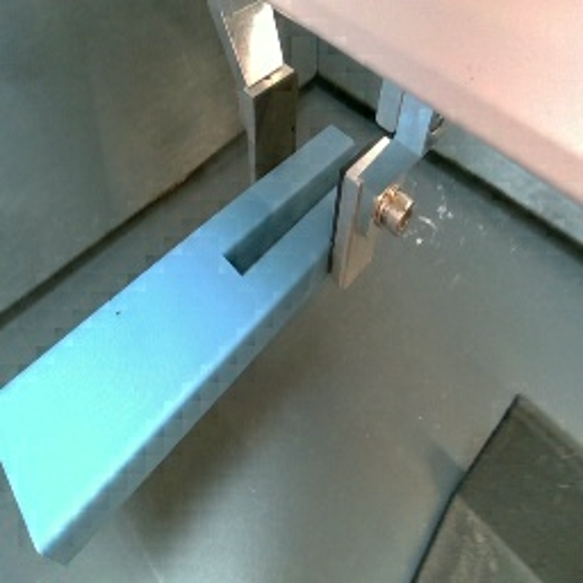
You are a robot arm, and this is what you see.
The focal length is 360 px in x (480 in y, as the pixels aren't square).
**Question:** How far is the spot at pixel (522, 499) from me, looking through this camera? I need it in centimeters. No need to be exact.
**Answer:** 14 cm

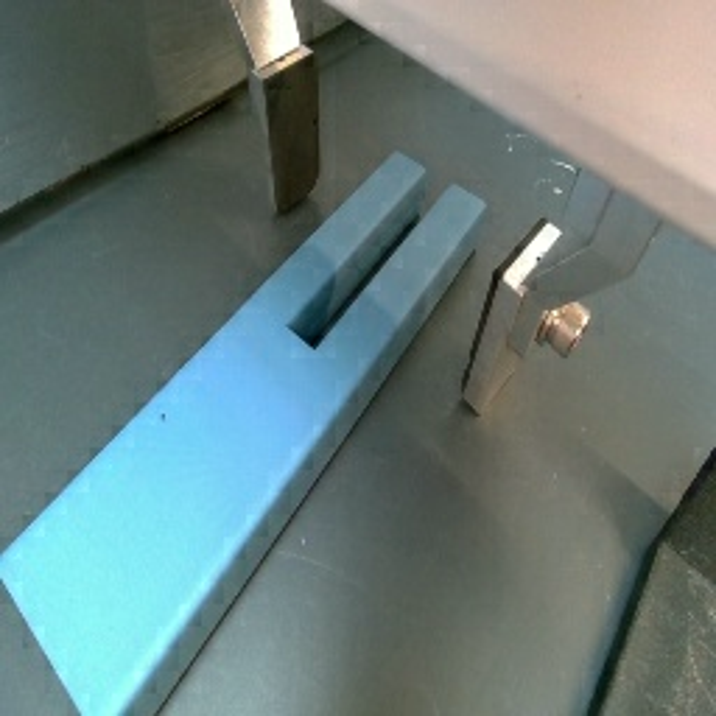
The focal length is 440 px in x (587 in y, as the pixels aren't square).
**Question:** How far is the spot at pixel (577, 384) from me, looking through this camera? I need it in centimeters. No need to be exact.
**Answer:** 13 cm

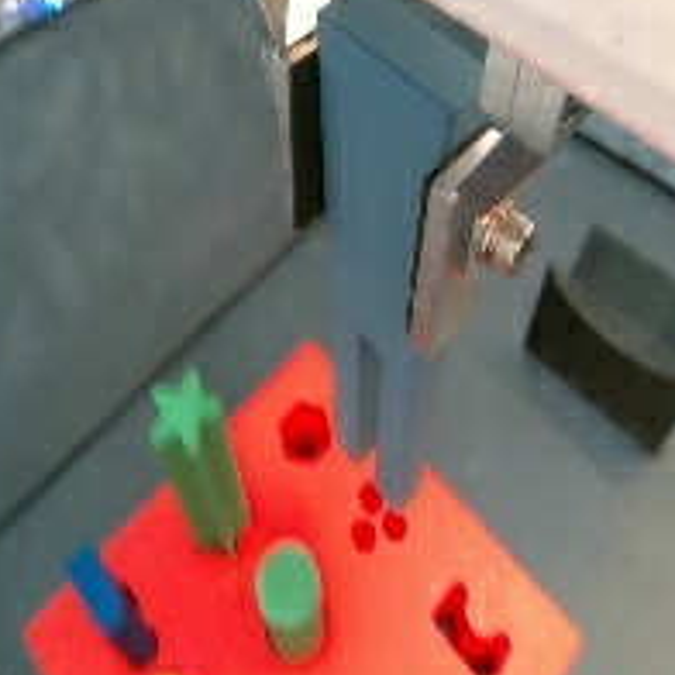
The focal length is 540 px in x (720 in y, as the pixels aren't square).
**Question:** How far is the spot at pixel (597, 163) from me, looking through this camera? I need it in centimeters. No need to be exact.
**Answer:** 57 cm

